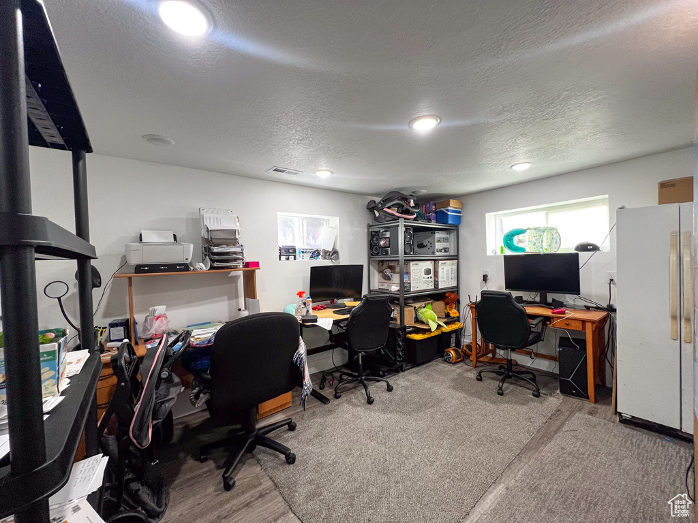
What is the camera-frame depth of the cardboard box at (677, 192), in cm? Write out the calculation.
Opposite edges: (658, 190), (693, 190)
True span across the view ≈ 28.2 cm
Span in the image = 693 - 658 = 35 px
Focal length ≈ 290 px
Distance from the camera = focal length * true span / span in the image = 290 * 28.2 / 35 = 233.7 cm
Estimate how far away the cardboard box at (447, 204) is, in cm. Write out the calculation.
Opposite edges: (435, 204), (462, 203)
True span across the view ≈ 38.2 cm
Span in the image = sqrt((462 - 435)^2 + (204 - 203)^2) = 27 px
Distance from the camera = focal length * true span / span in the image = 290 * 38.2 / 27 = 410.3 cm
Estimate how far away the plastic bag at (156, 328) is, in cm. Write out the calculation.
Opposite edges: (141, 326), (169, 326)
True span across the view ≈ 23.0 cm
Span in the image = 169 - 141 = 28 px
Distance from the camera = focal length * true span / span in the image = 290 * 23.0 / 28 = 238.2 cm
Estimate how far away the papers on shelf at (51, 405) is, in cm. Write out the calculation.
Opposite edges: (43, 413), (62, 395)
True span across the view ≈ 4.3 cm
Span in the image = sqrt((62 - 43)^2 + (413 - 395)^2) = 26 px
Distance from the camera = focal length * true span / span in the image = 290 * 4.3 / 26 = 48.0 cm
